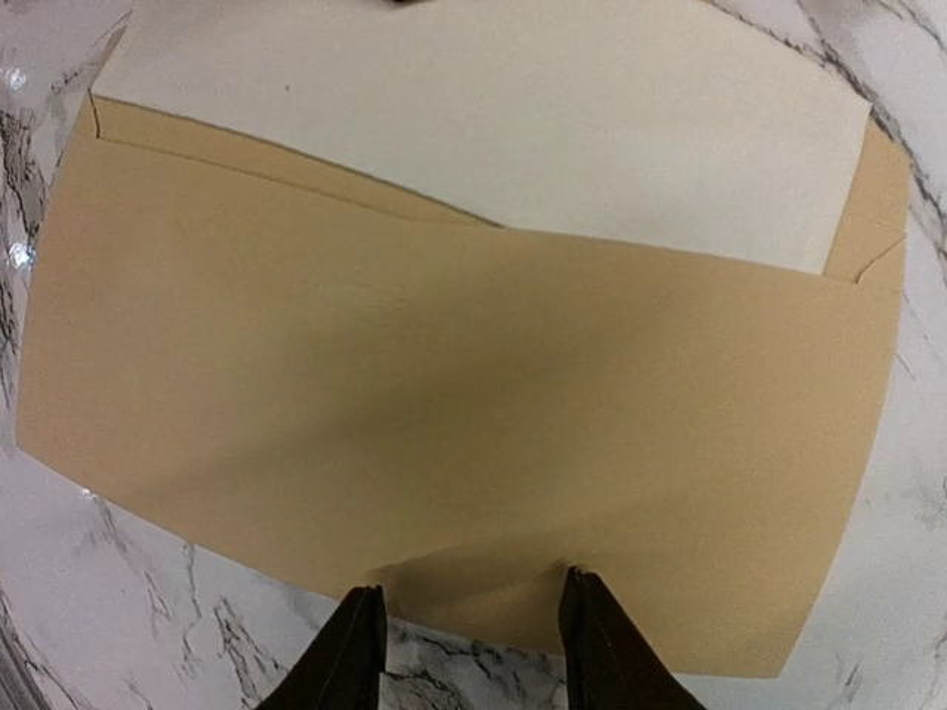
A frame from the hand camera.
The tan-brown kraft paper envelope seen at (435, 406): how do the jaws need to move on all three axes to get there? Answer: 0.6 centimetres left, 3.5 centimetres up, 2.3 centimetres forward
